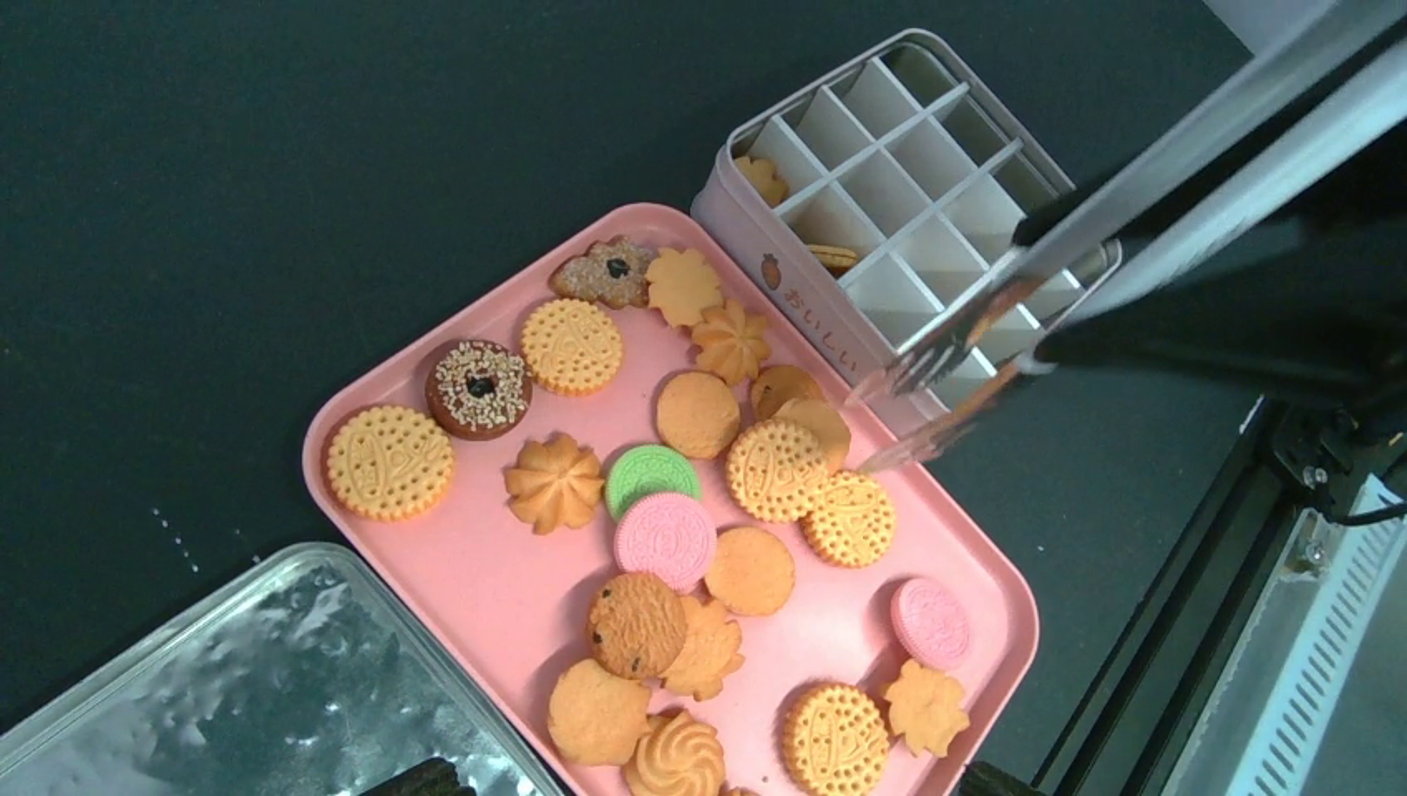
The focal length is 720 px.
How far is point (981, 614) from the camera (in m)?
0.364
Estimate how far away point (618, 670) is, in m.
0.281
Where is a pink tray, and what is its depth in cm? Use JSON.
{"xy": [495, 584], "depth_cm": 29.9}
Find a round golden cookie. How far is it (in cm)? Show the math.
Location: (389, 448)
Edge pixels: (326, 463), (453, 463)
Apparent size = 453 - 326 = 127 px
Real size ≈ 4.8 cm
Distance = focal length * real size / apparent size = 720 * 4.8 / 127 = 27.2 cm
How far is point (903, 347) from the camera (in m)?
0.350
